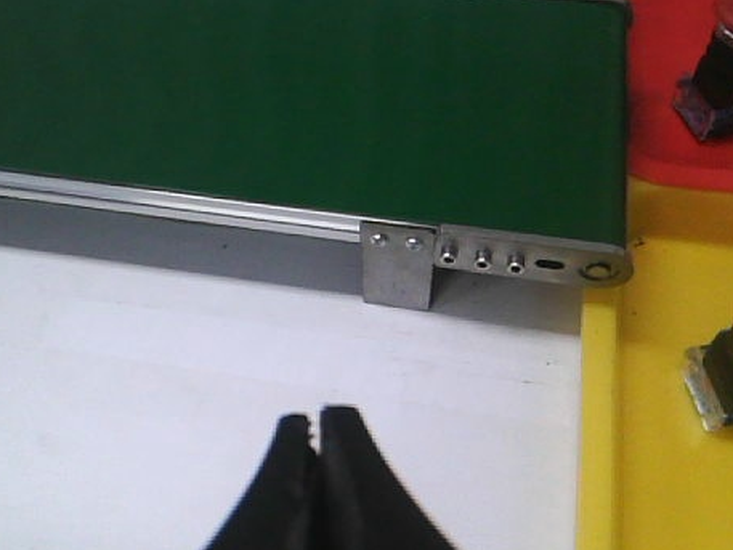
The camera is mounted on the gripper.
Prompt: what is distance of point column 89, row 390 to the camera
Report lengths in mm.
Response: 378 mm.

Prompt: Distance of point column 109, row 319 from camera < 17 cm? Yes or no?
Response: No.

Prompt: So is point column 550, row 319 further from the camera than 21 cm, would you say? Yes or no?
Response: Yes.

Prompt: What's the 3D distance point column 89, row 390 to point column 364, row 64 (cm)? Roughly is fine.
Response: 21 cm.

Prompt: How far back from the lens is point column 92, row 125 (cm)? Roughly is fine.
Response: 37 cm.

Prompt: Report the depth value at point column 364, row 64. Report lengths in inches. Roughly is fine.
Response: 15 in.

